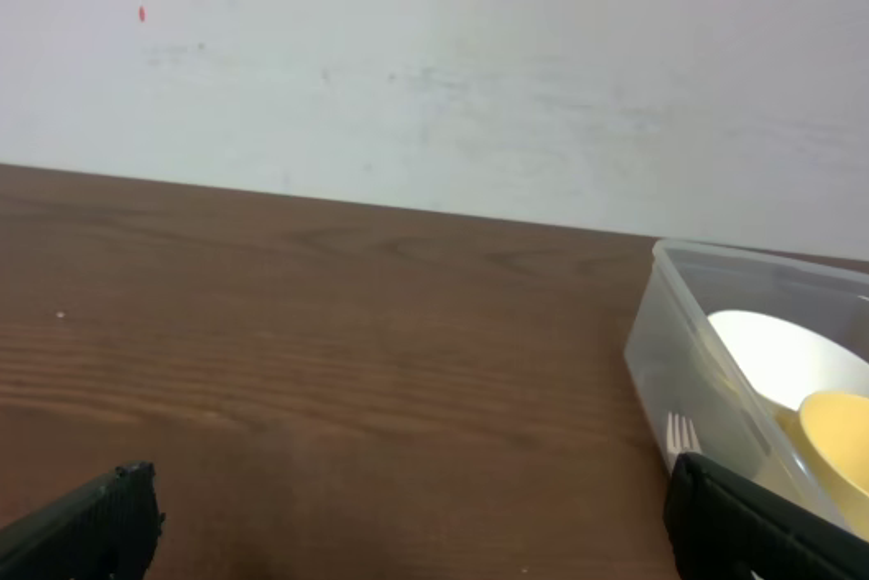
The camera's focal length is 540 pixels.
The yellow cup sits 265mm from the camera.
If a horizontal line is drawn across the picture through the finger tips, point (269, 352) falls above it.
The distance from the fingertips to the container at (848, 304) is 449mm.
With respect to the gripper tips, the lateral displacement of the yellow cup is 229mm to the right.
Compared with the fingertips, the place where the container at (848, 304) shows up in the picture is higher.
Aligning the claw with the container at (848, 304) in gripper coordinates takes 334mm to the right and 106mm down.
